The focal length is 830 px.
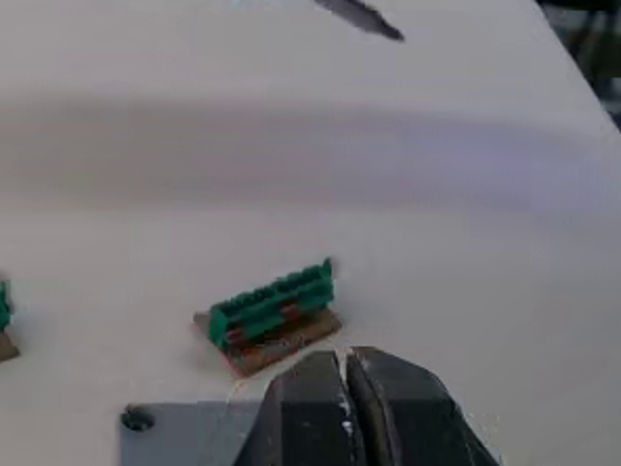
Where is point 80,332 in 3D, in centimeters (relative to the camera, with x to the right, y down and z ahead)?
(-7.1, 3.1, 25.1)

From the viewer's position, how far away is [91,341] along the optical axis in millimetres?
250

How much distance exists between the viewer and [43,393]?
0.758ft

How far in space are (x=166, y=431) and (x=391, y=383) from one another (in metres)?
0.097

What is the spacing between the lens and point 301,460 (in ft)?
0.222

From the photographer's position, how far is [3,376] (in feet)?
0.766

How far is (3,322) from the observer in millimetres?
240

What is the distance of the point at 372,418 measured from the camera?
73mm

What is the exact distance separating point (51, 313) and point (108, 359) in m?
0.026

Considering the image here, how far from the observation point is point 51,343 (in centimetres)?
24.6

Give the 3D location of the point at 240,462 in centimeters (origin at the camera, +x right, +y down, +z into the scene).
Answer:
(-0.6, 1.9, 6.8)

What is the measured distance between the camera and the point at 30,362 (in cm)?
23.9

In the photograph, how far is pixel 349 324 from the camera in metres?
0.271

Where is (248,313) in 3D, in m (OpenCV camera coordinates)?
(-0.019, 0.024, 0.245)
